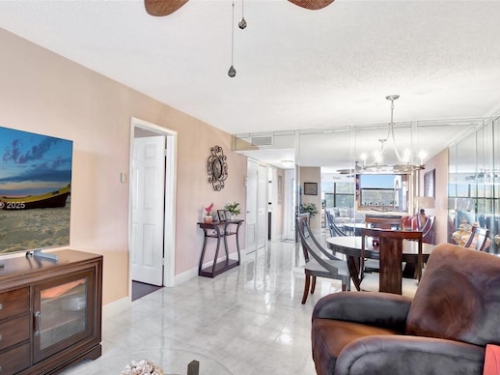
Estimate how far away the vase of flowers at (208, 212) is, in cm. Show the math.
Edges: (211, 202), (210, 223)
Actual span ≈ 32.8 cm
Span in the image = √((211 − 210)² + (223 − 202)²) = 21 px
Focal length ≈ 310 px
Depth = focal length × actual span / span in the image = 310 × 32.8 / 21 = 484.2 cm
